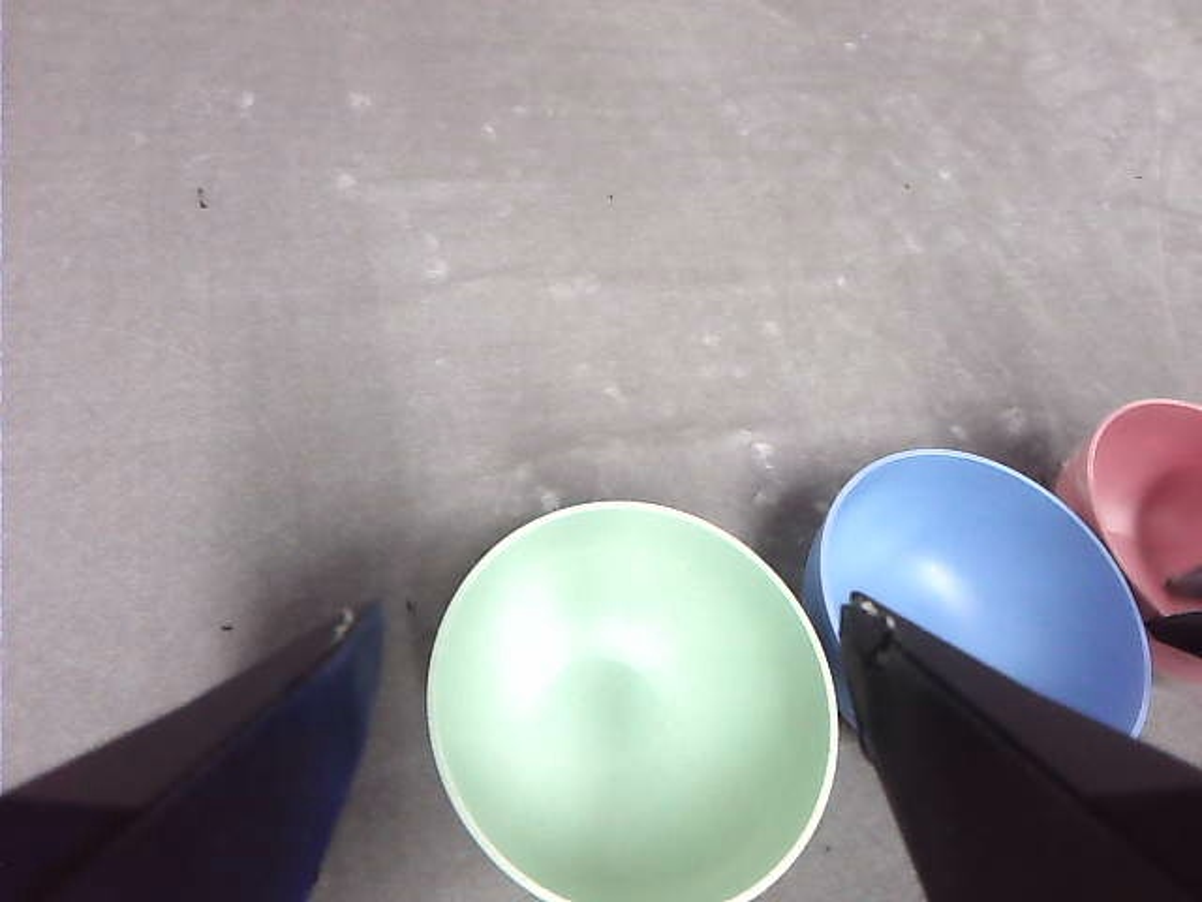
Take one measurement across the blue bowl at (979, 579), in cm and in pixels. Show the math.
Real size ≈ 14.7 cm
Edges: (812, 545), (1139, 612)
Size in the image = √((1139 − 812)² + (612 − 545)²) = 334 px
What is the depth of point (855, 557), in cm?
41.5
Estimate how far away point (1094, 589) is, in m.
0.384
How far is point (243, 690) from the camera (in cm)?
9.9
